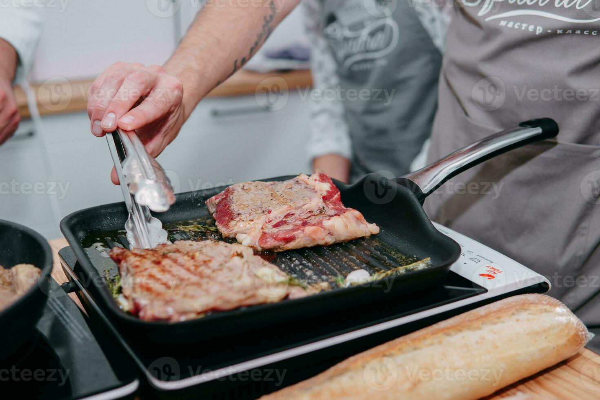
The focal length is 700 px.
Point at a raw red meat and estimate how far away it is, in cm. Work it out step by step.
Position in the image: (287, 214)
Opposite edges: (209, 209), (378, 227)
Size in the image = √((378 − 209)² + (227 − 209)²) = 170 px
Real size ≈ 16.5 cm
Distance from the camera = focal length × real size / size in the image = 700 × 16.5 / 170 = 67.9 cm
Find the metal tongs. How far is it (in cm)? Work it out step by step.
Position in the image: (141, 190)
Opposite edges: (124, 131), (155, 246)
Size in the image = √((155 − 124)² + (246 − 131)²) = 119 px
Real size ≈ 10.4 cm
Distance from the camera = focal length × real size / size in the image = 700 × 10.4 / 119 = 61.2 cm
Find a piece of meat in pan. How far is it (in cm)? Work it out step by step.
Position in the image: (198, 280)
Opposite edges: (121, 278), (306, 292)
Size in the image = √((306 − 121)² + (292 − 278)²) = 186 px
Real size ≈ 14.5 cm
Distance from the camera = focal length × real size / size in the image = 700 × 14.5 / 186 = 54.6 cm
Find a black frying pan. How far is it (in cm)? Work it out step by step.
Position in the image: (320, 259)
Opposite edges: (96, 298), (557, 130)
Size in the image = √((557 − 96)² + (298 − 130)²) = 491 px
Real size ≈ 45.0 cm
Distance from the camera = focal length × real size / size in the image = 700 × 45.0 / 491 = 64.2 cm
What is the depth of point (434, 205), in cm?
88.7
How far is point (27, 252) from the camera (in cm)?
55.7
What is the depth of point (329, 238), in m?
0.648
